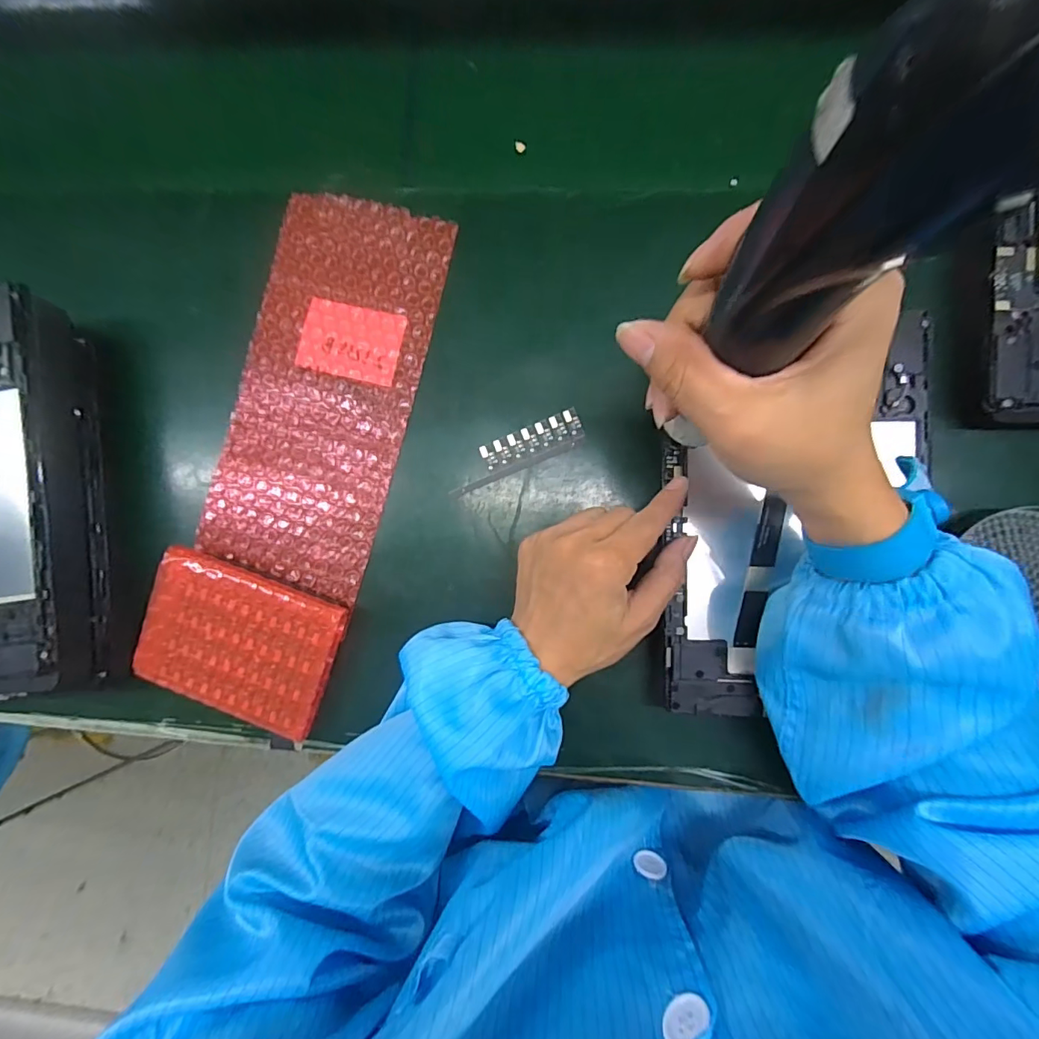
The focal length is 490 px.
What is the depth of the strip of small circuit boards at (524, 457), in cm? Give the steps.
Edge pixels: (451, 492), (584, 433)
Real size ≈ 9.8 cm
Size in pixels = √((584 - 451)² + (492 - 433)²) = 145 px
Distance from the camera = focal length × real size / size in pixels = 490 × 9.8 / 145 = 33.1 cm
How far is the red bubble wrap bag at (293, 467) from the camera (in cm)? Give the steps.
Edge pixels: (388, 204), (216, 706)
Real size ≈ 35.2 cm
Size in pixels = √((388 - 216)² + (706 - 204)²) = 531 px
Distance from the camera = focal length × real size / size in pixels = 490 × 35.2 / 531 = 32.5 cm
